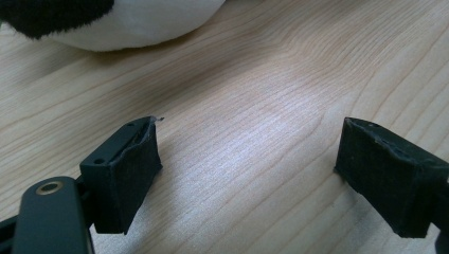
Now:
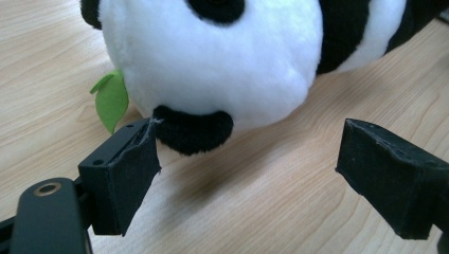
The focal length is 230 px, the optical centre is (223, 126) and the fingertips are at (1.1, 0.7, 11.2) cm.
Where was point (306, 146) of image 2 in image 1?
[272, 63]
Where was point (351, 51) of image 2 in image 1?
out of view
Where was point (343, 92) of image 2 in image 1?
[331, 0]
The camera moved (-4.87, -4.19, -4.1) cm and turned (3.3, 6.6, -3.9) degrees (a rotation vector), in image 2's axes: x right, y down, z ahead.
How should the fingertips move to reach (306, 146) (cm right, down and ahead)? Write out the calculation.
Same point in image 1: (272, 63)
Lens distortion: small
With the camera's turn undone = (272, 63) rotated by (-3.3, -6.6, 3.9) degrees = (248, 81)
Disparity in y = 81 − 146 = -65 px
Pixels from centre = 81 − 126 = -45 px
Depth = (focal length × move down − pixels from centre × move ahead) / disparity = (230 × (-4.19) − (-45) × (-4.1)) / (-65) = (-963.7 − 184.5) / (-65) = -1148.2 / (-65) = 17.7 cm
Right of the camera = (x − centre x) × depth / focal length = (306 − 223) × 17.7 / 230 = 6.4 cm
Down from the camera = (y − centre y) × depth / focal length = (146 − 126) × 17.7 / 230 = 1.5 cm
From the fingertips = (right, down, depth) − fingertips = (6.4, 1.5, 17.7) − (1.1, 0.7, 11.2) = (5.3, 0.8, 6.5) cm
Would the fingertips close on that exact spot? no
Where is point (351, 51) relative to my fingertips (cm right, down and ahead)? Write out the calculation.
Same point in image 1: out of view, so can't triangulate
Depth by eye ≈ 13.1 cm
Right of the camera = (x − centre x) × depth / focal length = (351 − 223) × 13.1 / 230 = 7.3 cm
Down from the camera = (y − centre y) × depth / focal length = (51 − 126) × 13.1 / 230 = -4.3 cm
From the fingertips = (right, down, depth) − fingertips = (7.3, -4.3, 13.1) − (1.1, 0.7, 11.2) = (6.2, -5.0, 1.9) cm
Would the fingertips close on that exact spot? no
